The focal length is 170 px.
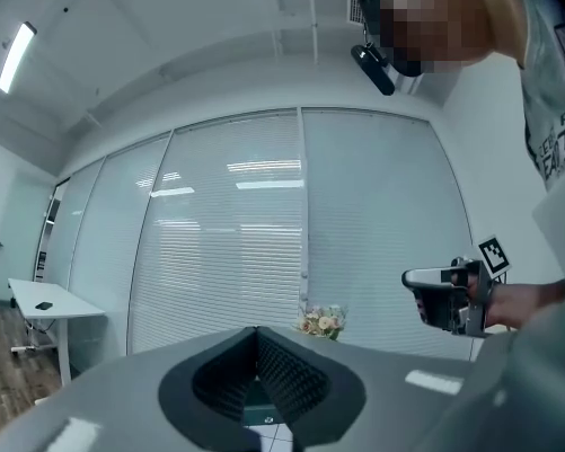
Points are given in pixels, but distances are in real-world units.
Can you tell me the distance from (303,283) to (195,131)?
145.9 cm

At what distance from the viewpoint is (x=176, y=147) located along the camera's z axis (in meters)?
1.215

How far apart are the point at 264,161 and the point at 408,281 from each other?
1.027 meters

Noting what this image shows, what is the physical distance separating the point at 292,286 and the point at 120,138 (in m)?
2.517

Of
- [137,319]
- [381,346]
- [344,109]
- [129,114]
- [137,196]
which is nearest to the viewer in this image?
[381,346]

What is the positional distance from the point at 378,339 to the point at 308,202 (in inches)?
31.23

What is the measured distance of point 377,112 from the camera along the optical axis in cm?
118.9

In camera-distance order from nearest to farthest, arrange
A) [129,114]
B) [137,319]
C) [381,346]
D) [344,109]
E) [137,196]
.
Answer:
1. [381,346]
2. [137,319]
3. [137,196]
4. [344,109]
5. [129,114]

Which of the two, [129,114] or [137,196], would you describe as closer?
[137,196]

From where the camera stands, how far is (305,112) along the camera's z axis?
4.019 ft

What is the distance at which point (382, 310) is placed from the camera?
28.60 inches

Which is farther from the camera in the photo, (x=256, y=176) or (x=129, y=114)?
(x=129, y=114)

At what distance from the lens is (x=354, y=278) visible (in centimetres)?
79.1

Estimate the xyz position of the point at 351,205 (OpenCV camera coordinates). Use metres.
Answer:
(0.380, -0.115, 0.927)

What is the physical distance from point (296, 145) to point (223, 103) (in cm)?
87.2

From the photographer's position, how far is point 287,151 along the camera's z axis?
108.4cm

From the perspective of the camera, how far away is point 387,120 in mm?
1166

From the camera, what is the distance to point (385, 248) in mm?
833

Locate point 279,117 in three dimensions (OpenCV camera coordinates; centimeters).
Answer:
(-0.6, -83.7, 121.8)

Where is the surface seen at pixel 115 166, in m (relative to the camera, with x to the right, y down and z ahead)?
(-1.739, -0.706, 1.269)

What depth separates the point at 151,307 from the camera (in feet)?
2.567

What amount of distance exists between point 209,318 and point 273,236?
56.3 centimetres

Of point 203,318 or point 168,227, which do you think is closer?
point 203,318
